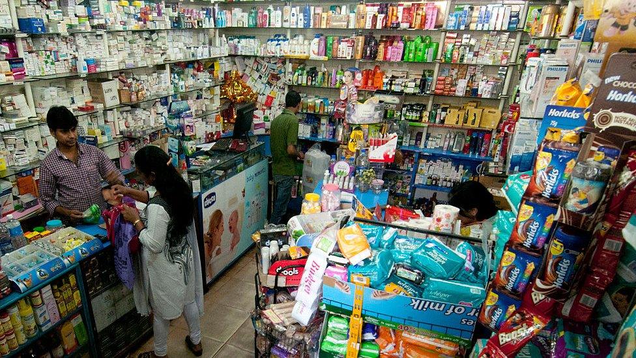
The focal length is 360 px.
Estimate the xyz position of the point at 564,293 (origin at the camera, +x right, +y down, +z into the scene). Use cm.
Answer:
(84, 39, 123)

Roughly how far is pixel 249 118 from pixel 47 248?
283 centimetres

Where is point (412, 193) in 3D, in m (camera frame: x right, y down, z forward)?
(1.72, 0.26, 6.52)

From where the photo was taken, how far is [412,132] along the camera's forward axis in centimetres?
658

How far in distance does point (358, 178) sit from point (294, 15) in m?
3.78

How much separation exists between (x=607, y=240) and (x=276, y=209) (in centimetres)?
449

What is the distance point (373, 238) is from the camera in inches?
79.3

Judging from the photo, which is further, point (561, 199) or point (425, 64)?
point (425, 64)

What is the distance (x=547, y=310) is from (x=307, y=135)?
5903 mm

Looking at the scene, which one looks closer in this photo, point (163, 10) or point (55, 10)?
point (55, 10)

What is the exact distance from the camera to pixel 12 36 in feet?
11.9

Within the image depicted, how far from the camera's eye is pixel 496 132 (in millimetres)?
5855

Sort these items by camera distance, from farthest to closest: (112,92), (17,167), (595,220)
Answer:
1. (112,92)
2. (17,167)
3. (595,220)

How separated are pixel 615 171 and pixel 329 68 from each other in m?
6.14

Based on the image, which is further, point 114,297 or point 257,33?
point 257,33

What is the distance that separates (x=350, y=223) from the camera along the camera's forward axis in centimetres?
224

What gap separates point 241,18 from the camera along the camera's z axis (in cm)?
683

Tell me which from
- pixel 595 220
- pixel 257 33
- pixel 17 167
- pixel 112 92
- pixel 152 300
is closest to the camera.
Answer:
pixel 595 220

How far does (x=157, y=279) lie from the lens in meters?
2.95

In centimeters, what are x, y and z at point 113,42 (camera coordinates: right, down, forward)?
(-263, -175, 461)

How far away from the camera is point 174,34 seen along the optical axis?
225 inches

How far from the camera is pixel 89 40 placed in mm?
4332

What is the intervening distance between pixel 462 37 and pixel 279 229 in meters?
4.75
